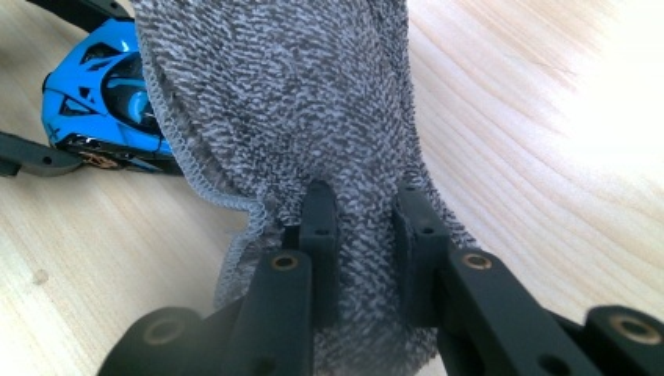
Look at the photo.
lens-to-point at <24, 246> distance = 14.4 cm
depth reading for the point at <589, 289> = 15.3 cm
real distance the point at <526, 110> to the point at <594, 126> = 3.7 cm
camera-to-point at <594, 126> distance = 17.9 cm
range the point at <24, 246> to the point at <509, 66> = 25.1 cm
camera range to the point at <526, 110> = 17.9 cm
